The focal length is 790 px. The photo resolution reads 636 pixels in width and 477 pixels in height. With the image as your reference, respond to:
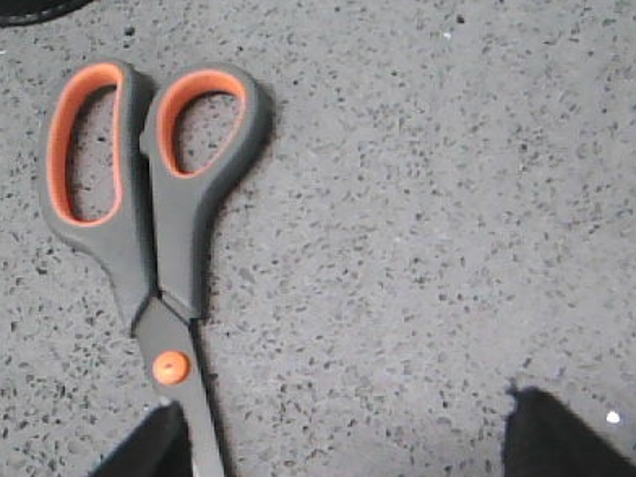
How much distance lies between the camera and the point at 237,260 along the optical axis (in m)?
0.257

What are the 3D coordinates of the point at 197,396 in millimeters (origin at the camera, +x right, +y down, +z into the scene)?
(-35, 46, 231)

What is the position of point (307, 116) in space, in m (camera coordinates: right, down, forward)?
(-0.004, -0.043, 0.280)

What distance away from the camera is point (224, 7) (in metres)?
0.312

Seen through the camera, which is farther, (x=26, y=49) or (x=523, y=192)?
(x=26, y=49)

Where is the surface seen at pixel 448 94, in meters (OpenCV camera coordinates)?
(0.045, -0.050, 0.273)

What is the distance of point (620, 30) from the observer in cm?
27.5

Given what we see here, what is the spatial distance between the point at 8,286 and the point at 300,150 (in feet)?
0.347

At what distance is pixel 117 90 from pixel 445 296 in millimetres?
137

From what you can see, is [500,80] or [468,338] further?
[500,80]

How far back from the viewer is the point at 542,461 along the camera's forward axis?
95 mm

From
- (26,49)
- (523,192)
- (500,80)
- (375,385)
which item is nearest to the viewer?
(375,385)

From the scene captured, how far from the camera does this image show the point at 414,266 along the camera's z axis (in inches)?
9.63

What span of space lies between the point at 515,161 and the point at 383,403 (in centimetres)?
9.0

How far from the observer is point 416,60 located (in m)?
0.284

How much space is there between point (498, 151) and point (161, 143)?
0.371ft

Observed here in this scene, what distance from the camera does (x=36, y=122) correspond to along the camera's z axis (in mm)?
299

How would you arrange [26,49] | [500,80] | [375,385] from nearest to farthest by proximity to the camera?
[375,385] → [500,80] → [26,49]

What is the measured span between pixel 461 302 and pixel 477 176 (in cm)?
4.5

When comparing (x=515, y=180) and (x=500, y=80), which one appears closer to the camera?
(x=515, y=180)

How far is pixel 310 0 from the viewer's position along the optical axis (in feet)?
1.005

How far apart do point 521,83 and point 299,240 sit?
0.309ft

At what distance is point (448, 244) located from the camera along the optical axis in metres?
0.246
